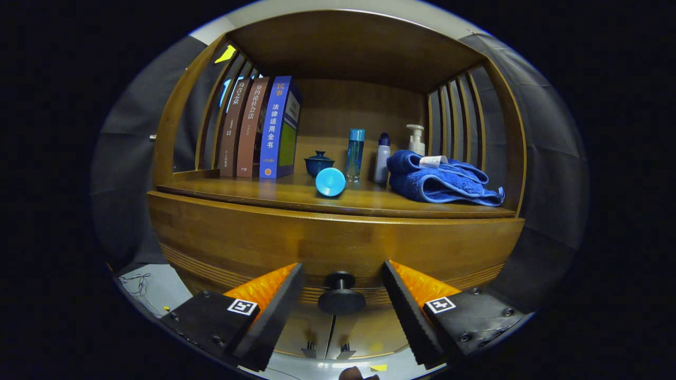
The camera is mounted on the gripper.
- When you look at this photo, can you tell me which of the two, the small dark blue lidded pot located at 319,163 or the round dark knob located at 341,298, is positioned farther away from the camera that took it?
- The small dark blue lidded pot.
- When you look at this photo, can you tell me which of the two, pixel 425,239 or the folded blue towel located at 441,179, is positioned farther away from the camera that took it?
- The folded blue towel located at 441,179.
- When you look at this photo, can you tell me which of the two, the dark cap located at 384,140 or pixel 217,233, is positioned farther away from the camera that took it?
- The dark cap located at 384,140.
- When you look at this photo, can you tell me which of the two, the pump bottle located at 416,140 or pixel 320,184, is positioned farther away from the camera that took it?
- The pump bottle located at 416,140.
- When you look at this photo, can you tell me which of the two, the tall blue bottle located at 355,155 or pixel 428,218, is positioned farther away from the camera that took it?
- The tall blue bottle located at 355,155.
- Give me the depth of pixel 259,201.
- Roughly 14.8 cm.
